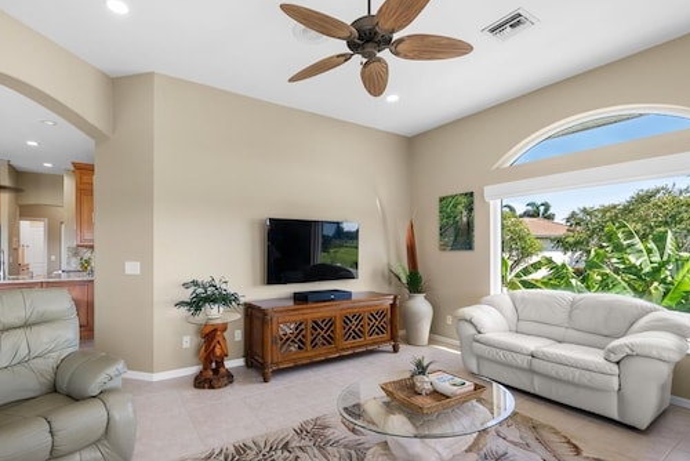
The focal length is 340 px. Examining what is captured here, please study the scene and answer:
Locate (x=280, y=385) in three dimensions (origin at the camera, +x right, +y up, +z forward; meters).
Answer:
(-0.64, -1.52, 3.25)

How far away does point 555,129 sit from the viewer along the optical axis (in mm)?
4102

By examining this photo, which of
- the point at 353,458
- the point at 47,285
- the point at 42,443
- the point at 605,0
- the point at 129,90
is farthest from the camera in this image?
the point at 47,285

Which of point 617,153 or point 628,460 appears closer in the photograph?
point 628,460

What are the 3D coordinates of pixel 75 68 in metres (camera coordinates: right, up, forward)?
(-2.44, 1.46, 2.94)

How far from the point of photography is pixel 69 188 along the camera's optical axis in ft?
20.0

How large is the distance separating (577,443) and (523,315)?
5.06 feet

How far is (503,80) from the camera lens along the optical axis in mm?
3869

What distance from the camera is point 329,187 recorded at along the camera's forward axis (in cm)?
462

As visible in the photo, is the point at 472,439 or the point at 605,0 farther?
the point at 605,0

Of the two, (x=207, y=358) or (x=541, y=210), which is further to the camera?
(x=541, y=210)

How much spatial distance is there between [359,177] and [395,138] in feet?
3.24

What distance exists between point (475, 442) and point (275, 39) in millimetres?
3400

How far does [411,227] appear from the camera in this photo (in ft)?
17.2

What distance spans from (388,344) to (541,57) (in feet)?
11.5

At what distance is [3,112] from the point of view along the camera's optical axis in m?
3.80

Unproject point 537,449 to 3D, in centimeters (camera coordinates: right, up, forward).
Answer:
(125, -144, 234)

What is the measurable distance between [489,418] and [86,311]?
16.8 feet

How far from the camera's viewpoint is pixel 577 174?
3.81 meters

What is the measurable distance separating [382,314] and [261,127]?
2684mm

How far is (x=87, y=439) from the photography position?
63.3 inches

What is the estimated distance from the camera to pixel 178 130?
11.3ft

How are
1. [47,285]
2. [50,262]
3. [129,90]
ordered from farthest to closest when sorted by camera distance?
[50,262] > [47,285] > [129,90]
